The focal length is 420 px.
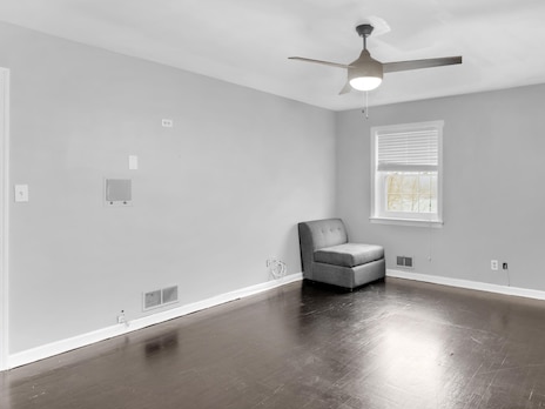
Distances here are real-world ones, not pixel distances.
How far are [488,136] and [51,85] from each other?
4663 mm

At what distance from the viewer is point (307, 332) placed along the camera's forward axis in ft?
12.5

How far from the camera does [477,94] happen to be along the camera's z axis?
4.97 metres

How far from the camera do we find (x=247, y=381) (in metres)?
2.91

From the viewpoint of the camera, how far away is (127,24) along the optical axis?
307cm

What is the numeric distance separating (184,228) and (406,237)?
3.07 metres

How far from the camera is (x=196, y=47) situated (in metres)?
3.56

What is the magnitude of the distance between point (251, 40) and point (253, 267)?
9.03 feet

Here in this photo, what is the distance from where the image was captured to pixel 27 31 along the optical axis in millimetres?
3228

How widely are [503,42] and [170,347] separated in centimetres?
371

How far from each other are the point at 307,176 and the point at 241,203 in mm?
1310

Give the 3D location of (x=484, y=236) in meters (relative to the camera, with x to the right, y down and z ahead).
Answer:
(2.64, 0.40, 5.01)

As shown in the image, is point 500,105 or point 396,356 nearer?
point 396,356

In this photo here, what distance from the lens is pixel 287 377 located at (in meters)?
2.93

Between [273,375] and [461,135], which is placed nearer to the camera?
[273,375]

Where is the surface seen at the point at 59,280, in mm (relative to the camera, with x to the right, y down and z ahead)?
(-1687, 598, 3482)

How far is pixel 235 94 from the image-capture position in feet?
15.9

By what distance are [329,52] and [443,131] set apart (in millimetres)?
2511

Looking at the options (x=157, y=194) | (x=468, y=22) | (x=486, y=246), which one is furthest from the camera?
(x=486, y=246)

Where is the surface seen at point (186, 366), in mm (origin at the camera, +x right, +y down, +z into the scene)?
(-630, 1193, 3193)

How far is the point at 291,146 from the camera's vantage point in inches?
221

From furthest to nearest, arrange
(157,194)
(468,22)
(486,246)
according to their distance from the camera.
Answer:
(486,246)
(157,194)
(468,22)
